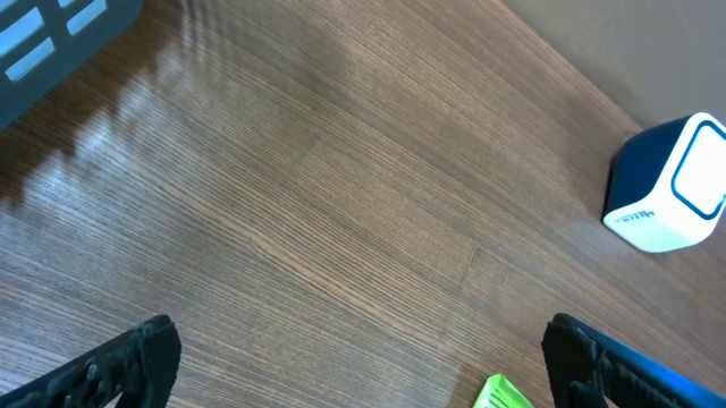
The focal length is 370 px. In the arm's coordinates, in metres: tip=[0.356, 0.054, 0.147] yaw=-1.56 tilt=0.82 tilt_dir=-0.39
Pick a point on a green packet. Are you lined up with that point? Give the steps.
Green packet: pixel (500, 390)
Where the gripper would land if lowered vertically: (265, 318)
Gap right in the picture: about 0.172 m
Gap up in the picture: about -0.050 m
Picture right, in the arm's axes = (cos(yaw), sin(yaw)) = (cos(-1.56), sin(-1.56)) = (0.011, -1.000)
Picture up, in the arm's axes = (-sin(yaw), cos(yaw)) = (1.000, 0.011)
Move = gap right * picture right + gap up * picture up = 0.172 * (0.011, -1.000) + (-0.050) * (1.000, 0.011) = (-0.048, -0.173) m
Target = tip + move = (0.356, 0.054) + (-0.048, -0.173) = (0.308, -0.119) m
Distance to move = sqrt((-0.048)^2 + (-0.173)^2) = 0.180 m
Lined up (within 0.02 m)? 0.180 >= 0.02, so no
